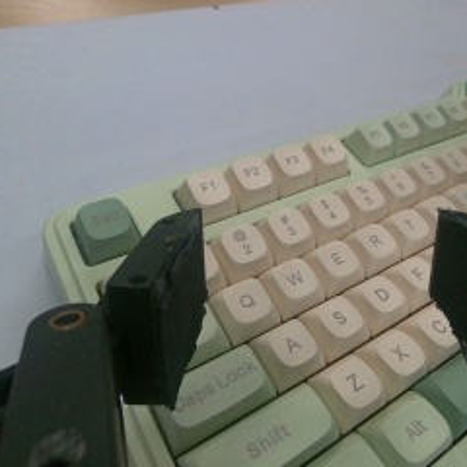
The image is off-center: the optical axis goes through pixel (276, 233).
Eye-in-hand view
- Report the vector from the camera to the key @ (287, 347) as three numbers in millimeters, with axes x forward, y left, z up.
= (126, -3, -34)
